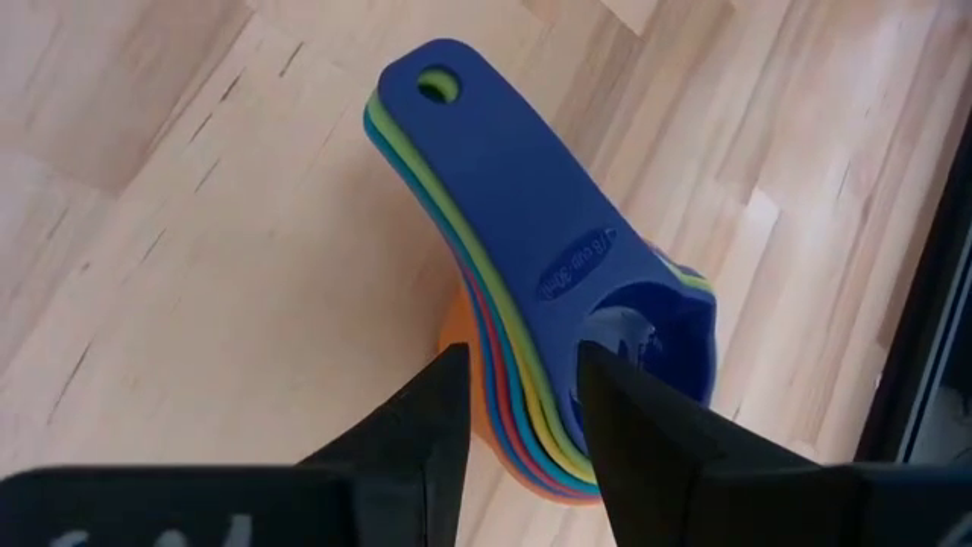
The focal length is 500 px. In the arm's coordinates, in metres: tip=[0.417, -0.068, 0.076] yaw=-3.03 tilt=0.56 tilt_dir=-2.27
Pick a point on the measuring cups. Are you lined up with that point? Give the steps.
Measuring cups: at (530, 260)
Where the gripper would land: (491, 349)
Offset right in the image ~ 0.008 m
Offset up in the image ~ 0.022 m
Image right, in the arm's axes = (cos(yaw), sin(yaw)) = (cos(-3.03), sin(-3.03)) = (-0.994, -0.111)
Image up, in the arm's axes = (-sin(yaw), cos(yaw)) = (0.111, -0.994)
Move = offset right * image right + offset up * image up = 0.008 * (-0.994, -0.111) + 0.022 * (0.111, -0.994) = (-0.006, -0.023) m
Goal = tip + move = (0.417, -0.068) + (-0.006, -0.023) = (0.411, -0.091) m
Length of the move = sqrt((-0.006)**2 + (-0.023)**2) = 0.024 m
Lined up (within 0.02 m)? 0.024 >= 0.02, so no
